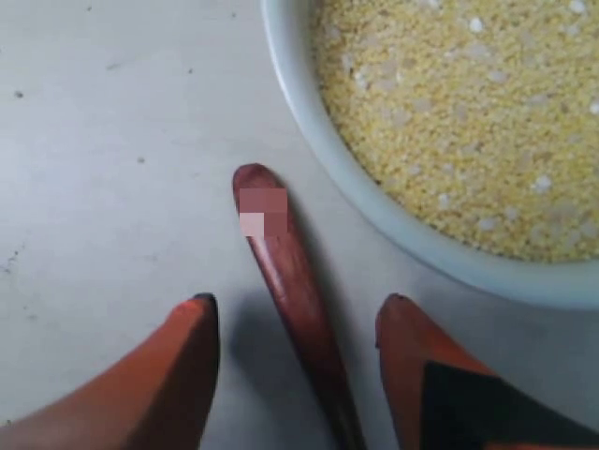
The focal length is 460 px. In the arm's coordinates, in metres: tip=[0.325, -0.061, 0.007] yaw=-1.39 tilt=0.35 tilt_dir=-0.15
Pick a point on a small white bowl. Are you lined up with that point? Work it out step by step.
Small white bowl: at (568, 286)
Spot straight below the gripper: (303, 324)
Error right in the picture: about 0.044 m
Error up in the picture: about 0.017 m
Picture right, in the arm's axes = (cos(yaw), sin(yaw)) = (cos(-1.39), sin(-1.39)) = (0.180, -0.984)
Picture up, in the arm's axes = (-sin(yaw), cos(yaw)) = (0.984, 0.180)
Move = error right * picture right + error up * picture up = 0.044 * (0.180, -0.984) + 0.017 * (0.984, 0.180) = (0.025, -0.040) m
Goal = tip + move = (0.325, -0.061) + (0.025, -0.040) = (0.350, -0.101) m
Length of the move = sqrt(0.025^2 + (-0.040)^2) = 0.047 m
Lined up (within 0.02 m)? 0.047 >= 0.02, so no
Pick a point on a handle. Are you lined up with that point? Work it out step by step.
Handle: at (279, 255)
Spot straight below the gripper: (303, 324)
Error right in the picture: about -0.007 m
Error up in the picture: about 0.018 m
Picture right, in the arm's axes = (cos(yaw), sin(yaw)) = (cos(-1.39), sin(-1.39)) = (0.180, -0.984)
Picture up, in the arm's axes = (-sin(yaw), cos(yaw)) = (0.984, 0.180)
Move = error right * picture right + error up * picture up = -0.007 * (0.180, -0.984) + 0.018 * (0.984, 0.180) = (0.016, 0.010) m
Goal = tip + move = (0.325, -0.061) + (0.016, 0.010) = (0.341, -0.051) m
Length of the move = sqrt(0.016^2 + 0.010^2) = 0.019 m
Lined up (within 0.02 m)? 0.019 < 0.02, so yes
